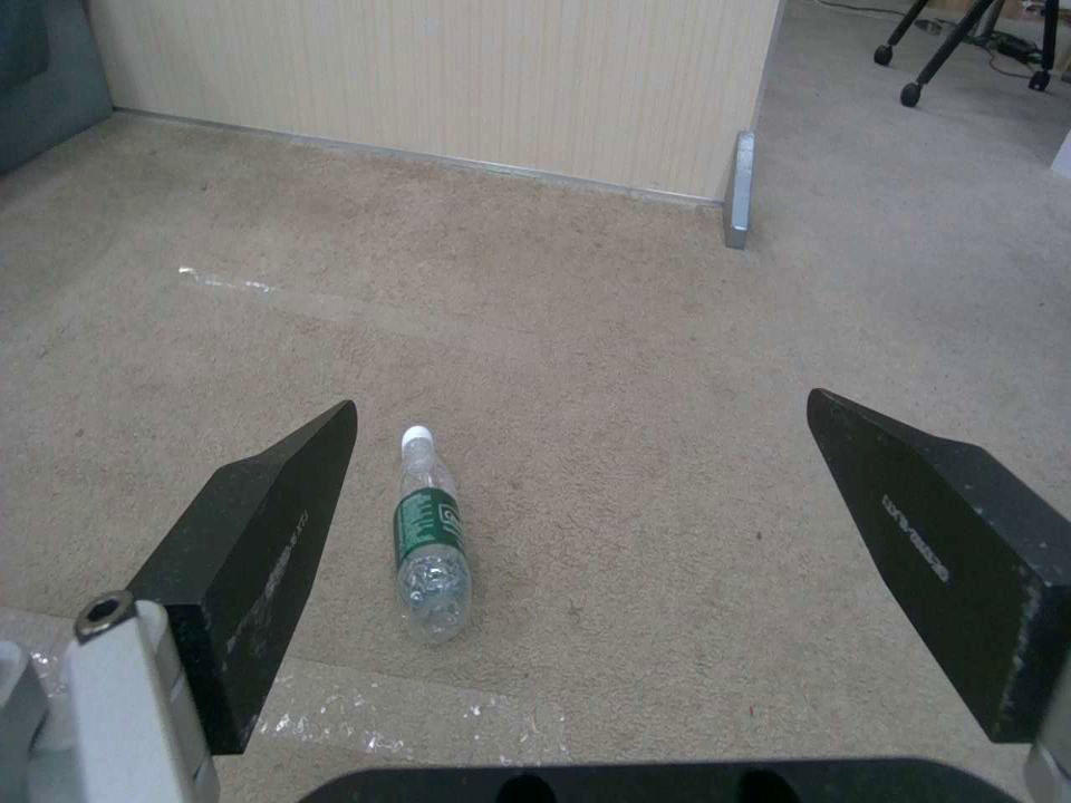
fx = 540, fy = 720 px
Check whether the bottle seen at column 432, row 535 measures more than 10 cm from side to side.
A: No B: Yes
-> A
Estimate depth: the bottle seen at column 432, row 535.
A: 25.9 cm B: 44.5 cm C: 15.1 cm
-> B
